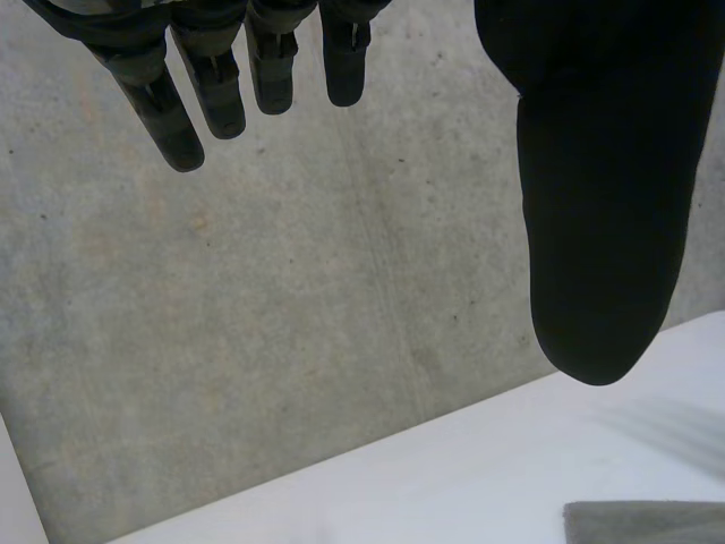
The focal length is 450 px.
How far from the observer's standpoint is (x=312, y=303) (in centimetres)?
69.2

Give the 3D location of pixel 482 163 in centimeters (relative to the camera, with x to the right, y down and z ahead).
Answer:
(19.9, -18.8, 74.5)

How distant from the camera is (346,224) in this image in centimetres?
69.9

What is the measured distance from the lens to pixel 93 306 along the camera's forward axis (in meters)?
0.626

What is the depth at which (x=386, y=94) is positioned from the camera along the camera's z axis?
70.5cm

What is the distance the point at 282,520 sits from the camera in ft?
1.864

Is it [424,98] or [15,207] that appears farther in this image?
[424,98]

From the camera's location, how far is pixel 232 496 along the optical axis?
66.8 cm

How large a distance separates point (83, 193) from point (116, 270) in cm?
11.6

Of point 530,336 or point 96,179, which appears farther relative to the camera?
point 530,336

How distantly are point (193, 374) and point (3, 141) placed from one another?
1.337 ft

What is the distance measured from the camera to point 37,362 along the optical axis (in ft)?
2.013

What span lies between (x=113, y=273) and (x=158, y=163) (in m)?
0.169

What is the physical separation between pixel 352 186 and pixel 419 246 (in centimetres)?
14.5

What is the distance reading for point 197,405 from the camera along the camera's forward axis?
2.171 feet

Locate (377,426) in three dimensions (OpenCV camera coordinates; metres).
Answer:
(0.023, 0.246, 0.724)

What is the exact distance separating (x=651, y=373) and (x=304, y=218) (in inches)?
23.23

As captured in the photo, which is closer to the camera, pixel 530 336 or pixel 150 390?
pixel 150 390

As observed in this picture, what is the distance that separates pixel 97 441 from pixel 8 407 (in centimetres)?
12.5

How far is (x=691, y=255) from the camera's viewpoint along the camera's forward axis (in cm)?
85.1

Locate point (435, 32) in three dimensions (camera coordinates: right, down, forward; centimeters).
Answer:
(11.7, -39.6, 71.8)
